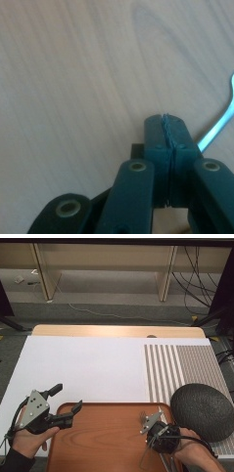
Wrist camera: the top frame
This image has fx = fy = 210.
Input: The point at (97,160) and the point at (81,120): distance in meters?
Output: 0.023 m
Input: Give me the range from the camera to the point at (14,120). (in meters)
Output: 0.119 m
Input: how far past the point at (163,151) is the point at (179,112), depth-wise
(in meters)
Output: 0.036 m
Input: Report the depth value at the point at (66,143). (in meters)
Output: 0.116 m
Input: What depth would a depth sensor at the camera report for the point at (97,160) in meters?
Output: 0.114 m
Input: Could you work out the distance between the point at (14,120) and the point at (179,112) in meters?
Output: 0.088 m
Input: Between the point at (163,151) and the point at (66,143), how far is it in meters?
Output: 0.060 m
Input: how far away is the point at (85,91) from the camera in this shot
(in meters)
Output: 0.115 m
